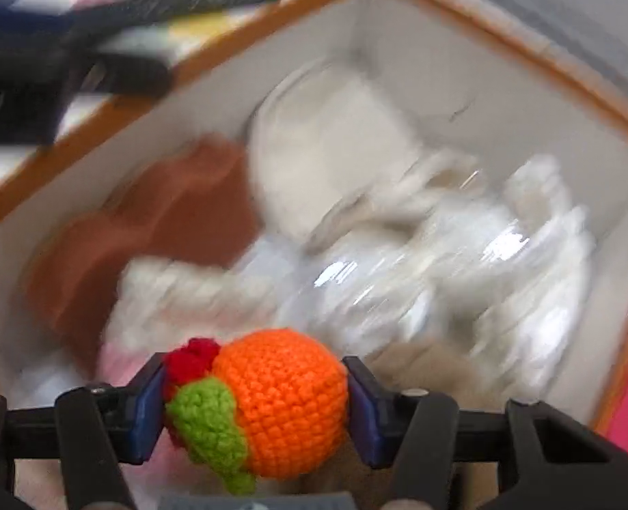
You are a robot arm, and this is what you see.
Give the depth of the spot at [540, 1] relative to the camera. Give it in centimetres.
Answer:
Approximately 135.3 centimetres
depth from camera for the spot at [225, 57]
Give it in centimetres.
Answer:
Approximately 23.0 centimetres
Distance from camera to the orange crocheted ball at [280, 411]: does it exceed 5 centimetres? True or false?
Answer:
True
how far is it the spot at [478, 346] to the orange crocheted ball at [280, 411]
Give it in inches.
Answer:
Approximately 4.8 inches
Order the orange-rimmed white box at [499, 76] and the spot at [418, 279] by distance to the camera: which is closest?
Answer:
The spot at [418, 279]
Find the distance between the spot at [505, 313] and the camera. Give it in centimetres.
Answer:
Approximately 19.8 centimetres
